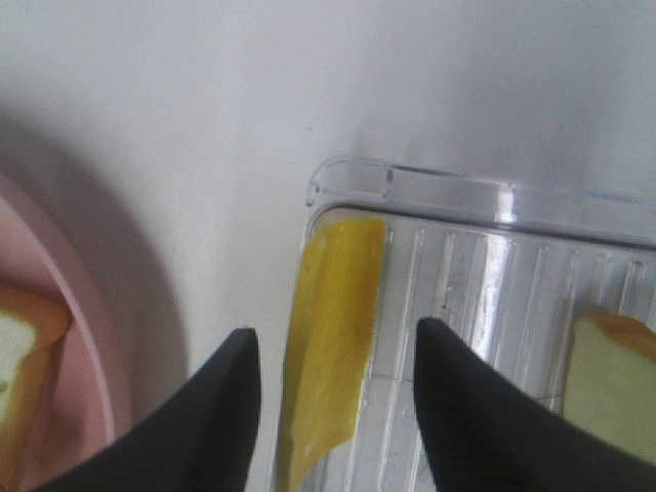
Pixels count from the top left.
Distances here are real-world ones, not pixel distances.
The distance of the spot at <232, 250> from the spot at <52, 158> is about 7 centimeters.
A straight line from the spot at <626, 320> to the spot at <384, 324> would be 8 centimeters long.
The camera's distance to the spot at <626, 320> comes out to 17 centimeters.
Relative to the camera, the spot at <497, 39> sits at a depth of 17 centimeters.
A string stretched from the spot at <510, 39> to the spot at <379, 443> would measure 15 centimeters.
